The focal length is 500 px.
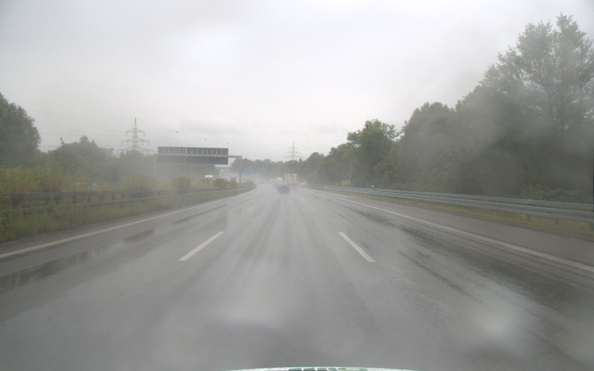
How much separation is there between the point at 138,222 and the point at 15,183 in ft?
20.6

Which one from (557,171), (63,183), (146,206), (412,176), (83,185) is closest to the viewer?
(63,183)

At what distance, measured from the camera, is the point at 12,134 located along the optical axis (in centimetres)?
6974

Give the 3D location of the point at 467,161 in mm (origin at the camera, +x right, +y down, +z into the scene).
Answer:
(12410, -1522, 37533)

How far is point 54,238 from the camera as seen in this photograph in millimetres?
14063

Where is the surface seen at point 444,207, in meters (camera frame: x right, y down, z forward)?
(8.01, 1.37, 28.11)

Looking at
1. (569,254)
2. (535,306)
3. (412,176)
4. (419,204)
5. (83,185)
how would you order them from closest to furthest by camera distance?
(535,306) → (569,254) → (83,185) → (419,204) → (412,176)

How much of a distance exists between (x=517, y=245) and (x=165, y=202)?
67.6 ft

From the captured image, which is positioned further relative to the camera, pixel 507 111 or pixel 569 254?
pixel 507 111

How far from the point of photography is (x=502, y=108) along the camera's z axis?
37.6 metres

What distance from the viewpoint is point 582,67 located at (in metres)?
33.2

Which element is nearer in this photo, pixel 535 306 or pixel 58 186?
pixel 535 306

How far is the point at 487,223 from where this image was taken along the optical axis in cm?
1907

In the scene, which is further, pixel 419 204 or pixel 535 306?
pixel 419 204

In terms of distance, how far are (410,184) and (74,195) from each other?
155ft

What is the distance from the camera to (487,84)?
129 feet

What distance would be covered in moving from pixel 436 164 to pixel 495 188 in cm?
3066

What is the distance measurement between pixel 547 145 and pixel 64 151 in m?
59.6

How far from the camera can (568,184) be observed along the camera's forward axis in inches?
1396

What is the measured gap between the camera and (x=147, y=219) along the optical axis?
21.0 metres

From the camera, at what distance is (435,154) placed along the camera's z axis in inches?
2972

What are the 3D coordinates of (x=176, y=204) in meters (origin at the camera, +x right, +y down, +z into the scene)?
(-7.86, 1.29, 31.30)

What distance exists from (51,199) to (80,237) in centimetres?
249
